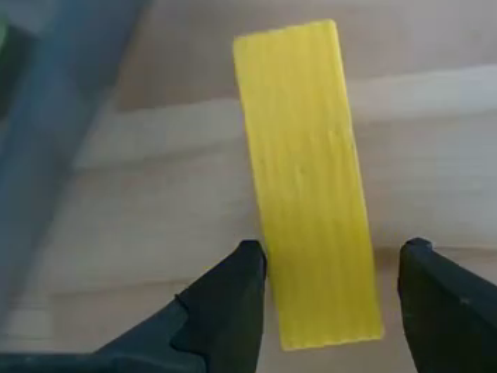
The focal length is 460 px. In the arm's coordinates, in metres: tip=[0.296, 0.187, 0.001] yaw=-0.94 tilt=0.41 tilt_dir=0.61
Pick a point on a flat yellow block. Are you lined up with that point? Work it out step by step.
Flat yellow block: at (306, 182)
Going straight down, the gripper lands at: (324, 264)
Gap right in the image: about -0.004 m
Gap up in the image: about 0.019 m
Image right, in the arm's axes = (cos(yaw), sin(yaw)) = (cos(-0.94), sin(-0.94)) = (0.590, -0.808)
Image up, in the arm's axes = (-sin(yaw), cos(yaw)) = (0.808, 0.590)
Move = gap right * image right + gap up * image up = -0.004 * (0.590, -0.808) + 0.019 * (0.808, 0.590) = (0.013, 0.014) m
Goal = tip + move = (0.296, 0.187) + (0.013, 0.014) = (0.309, 0.201) m
Distance to move = sqrt(0.013^2 + 0.014^2) = 0.019 m
Lined up (within 0.02 m)? 0.019 < 0.02, so yes
